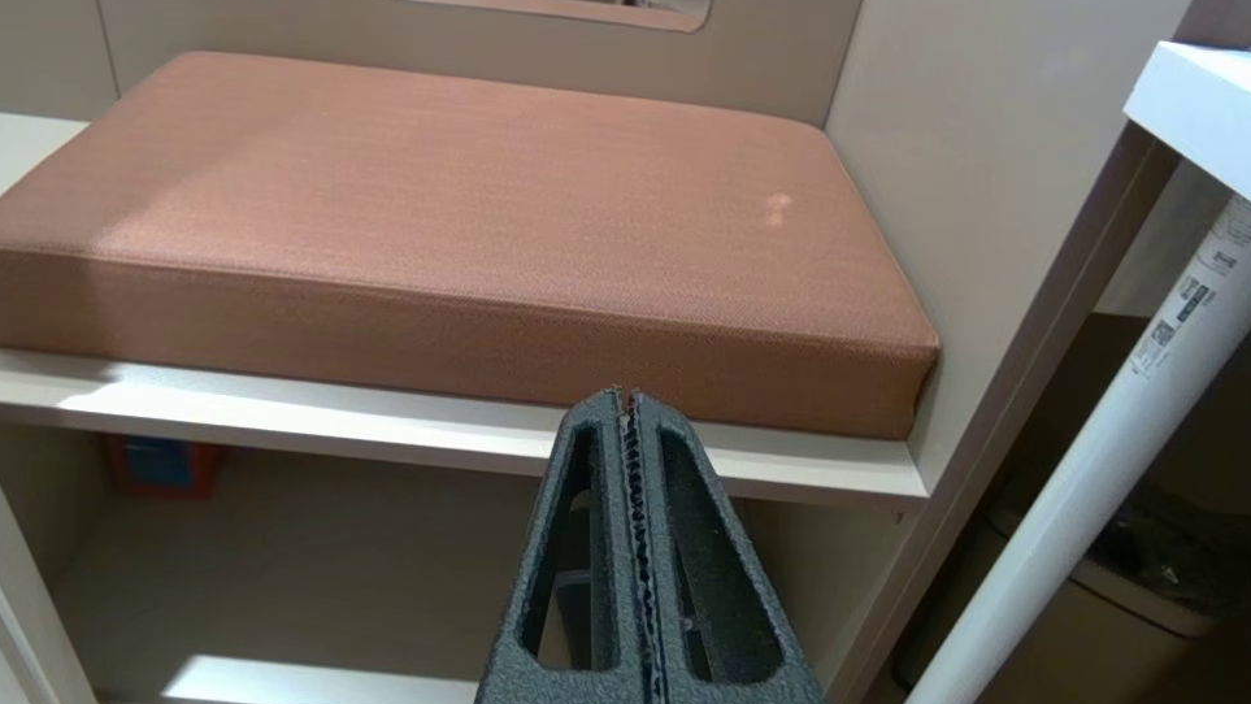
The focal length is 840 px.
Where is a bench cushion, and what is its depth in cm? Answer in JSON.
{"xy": [447, 240], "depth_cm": 60.1}
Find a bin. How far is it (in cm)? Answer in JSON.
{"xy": [1084, 670], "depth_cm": 76.8}
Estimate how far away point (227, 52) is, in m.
0.857
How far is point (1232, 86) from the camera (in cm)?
34.8
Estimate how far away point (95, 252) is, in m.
0.558
